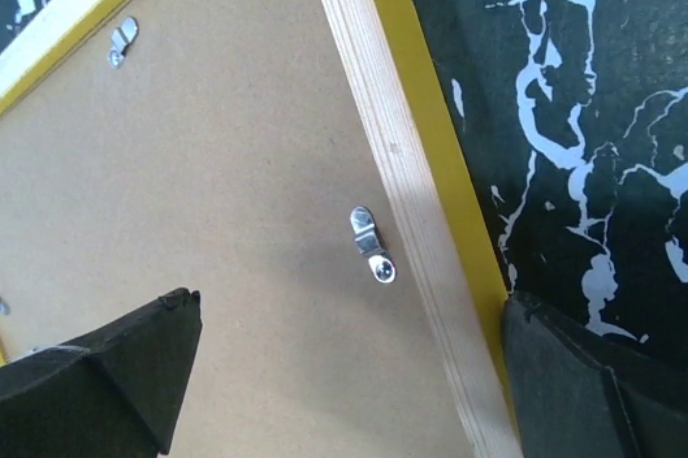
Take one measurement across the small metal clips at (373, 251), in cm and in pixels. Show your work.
Physical size: about 2.4 cm
Opposite edges: (355, 209), (387, 282)
Size in pixels = sqrt((387 - 355)^2 + (282 - 209)^2) = 80 px
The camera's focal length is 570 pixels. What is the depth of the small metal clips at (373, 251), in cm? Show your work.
Depth = focal length * physical size / size in pixels = 570 * 2.4 / 80 = 17.1 cm
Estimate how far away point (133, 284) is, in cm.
24.2
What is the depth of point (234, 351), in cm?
21.6
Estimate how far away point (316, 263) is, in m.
0.181
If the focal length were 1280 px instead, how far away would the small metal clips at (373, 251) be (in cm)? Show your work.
Depth = focal length * physical size / size in pixels = 1280 * 2.4 / 80 = 38.4 cm
